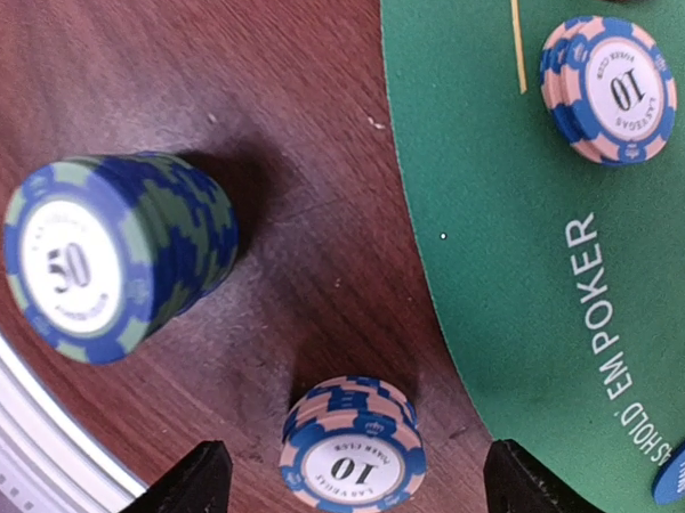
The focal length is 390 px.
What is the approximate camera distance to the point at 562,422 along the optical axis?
0.367 feet

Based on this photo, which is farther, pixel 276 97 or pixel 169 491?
pixel 276 97

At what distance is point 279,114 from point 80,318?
6.7 cm

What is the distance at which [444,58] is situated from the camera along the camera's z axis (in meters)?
0.09

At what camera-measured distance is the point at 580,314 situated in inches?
4.01

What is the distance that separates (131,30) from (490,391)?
154mm

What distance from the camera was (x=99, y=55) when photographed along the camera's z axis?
90 millimetres

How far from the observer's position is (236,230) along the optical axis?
10.1cm

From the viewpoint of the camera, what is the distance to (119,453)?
0.415ft

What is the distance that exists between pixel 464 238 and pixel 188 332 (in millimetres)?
84

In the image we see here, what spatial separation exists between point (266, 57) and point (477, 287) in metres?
0.08

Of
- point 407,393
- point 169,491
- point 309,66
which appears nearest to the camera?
point 169,491

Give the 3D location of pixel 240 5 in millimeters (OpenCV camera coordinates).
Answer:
(-28, -67, 86)

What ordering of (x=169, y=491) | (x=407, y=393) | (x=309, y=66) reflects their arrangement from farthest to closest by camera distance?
(x=407, y=393) > (x=309, y=66) > (x=169, y=491)

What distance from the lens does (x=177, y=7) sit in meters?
0.09

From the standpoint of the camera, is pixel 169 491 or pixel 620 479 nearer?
pixel 169 491

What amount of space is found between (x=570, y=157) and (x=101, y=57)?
139mm

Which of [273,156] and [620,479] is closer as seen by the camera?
[273,156]

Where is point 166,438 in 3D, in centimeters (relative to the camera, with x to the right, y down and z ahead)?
(-6.5, 6.7, 12.2)

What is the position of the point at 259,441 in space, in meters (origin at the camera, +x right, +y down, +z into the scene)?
(-0.028, 0.063, 0.120)

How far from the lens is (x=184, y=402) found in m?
0.12

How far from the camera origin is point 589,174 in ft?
0.30

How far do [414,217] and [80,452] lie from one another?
0.550 feet
